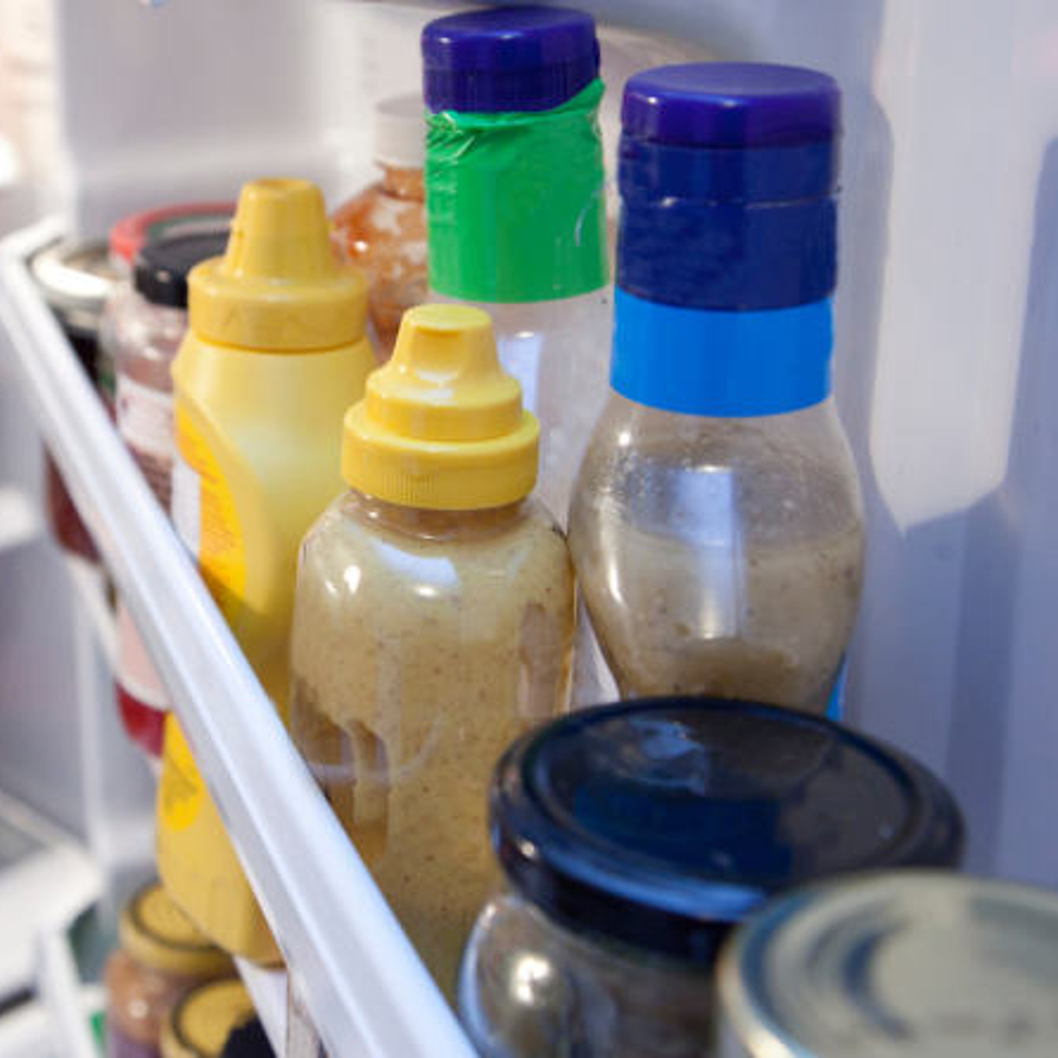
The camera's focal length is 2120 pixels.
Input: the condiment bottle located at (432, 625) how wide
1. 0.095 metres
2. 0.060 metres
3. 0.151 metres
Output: 2
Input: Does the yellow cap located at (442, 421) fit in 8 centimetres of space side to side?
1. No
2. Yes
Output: 2
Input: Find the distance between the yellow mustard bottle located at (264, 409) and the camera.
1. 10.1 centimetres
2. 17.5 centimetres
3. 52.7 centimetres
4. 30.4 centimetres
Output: 3
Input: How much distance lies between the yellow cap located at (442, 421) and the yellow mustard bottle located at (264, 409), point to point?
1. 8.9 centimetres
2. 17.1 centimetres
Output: 1
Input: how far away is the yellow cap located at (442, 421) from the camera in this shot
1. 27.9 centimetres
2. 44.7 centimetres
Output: 2
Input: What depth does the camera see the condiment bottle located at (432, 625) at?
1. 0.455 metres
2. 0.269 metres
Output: 1
